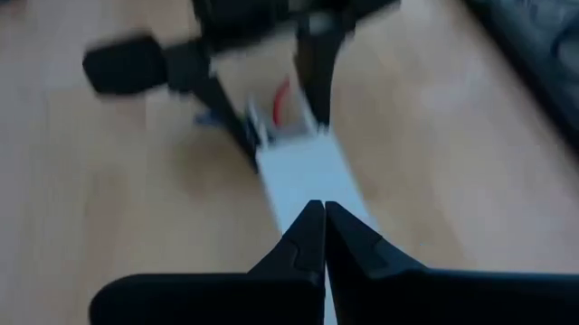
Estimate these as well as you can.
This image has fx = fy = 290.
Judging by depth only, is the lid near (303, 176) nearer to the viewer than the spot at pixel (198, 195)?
yes
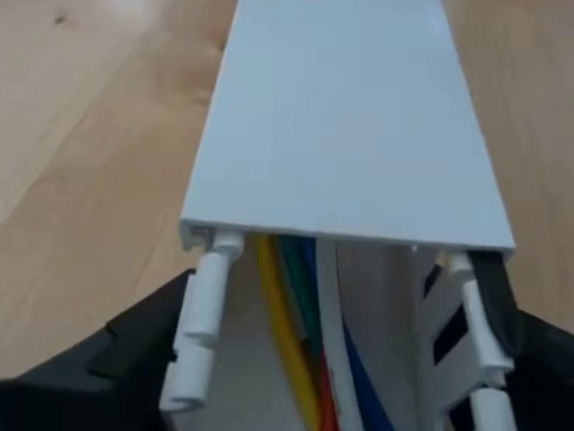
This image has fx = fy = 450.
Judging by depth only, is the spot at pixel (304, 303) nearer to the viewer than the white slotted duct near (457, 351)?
no
